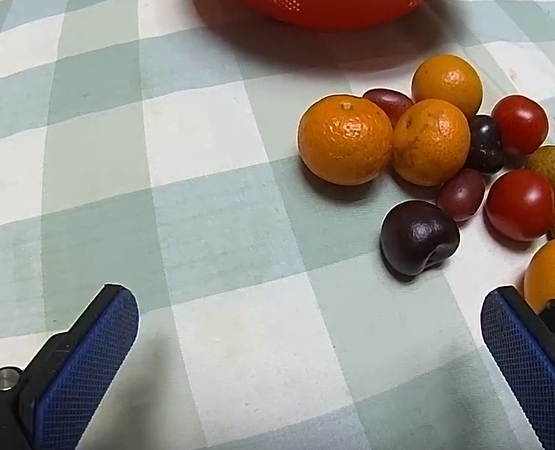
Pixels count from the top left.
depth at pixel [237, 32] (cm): 23
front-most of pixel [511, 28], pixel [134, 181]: pixel [134, 181]
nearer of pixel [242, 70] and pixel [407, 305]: pixel [407, 305]
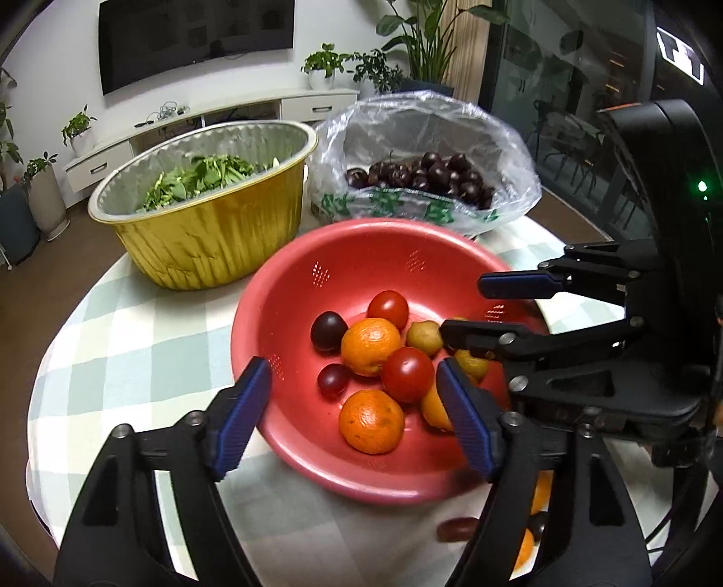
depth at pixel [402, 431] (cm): 14
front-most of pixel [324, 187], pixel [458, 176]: pixel [324, 187]
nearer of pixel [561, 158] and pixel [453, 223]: pixel [453, 223]
